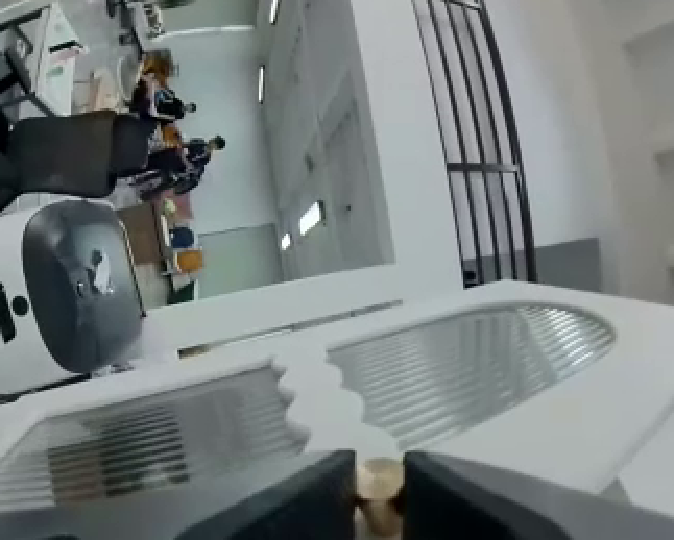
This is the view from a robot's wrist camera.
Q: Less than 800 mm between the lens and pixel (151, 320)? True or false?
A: false
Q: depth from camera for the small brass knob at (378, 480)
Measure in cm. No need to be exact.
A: 9 cm
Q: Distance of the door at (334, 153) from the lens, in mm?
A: 3129 mm
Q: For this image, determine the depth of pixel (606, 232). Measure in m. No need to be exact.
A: 2.55 m
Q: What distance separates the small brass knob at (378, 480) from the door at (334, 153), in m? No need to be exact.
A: 3.28 m
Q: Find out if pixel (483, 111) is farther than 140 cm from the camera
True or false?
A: true
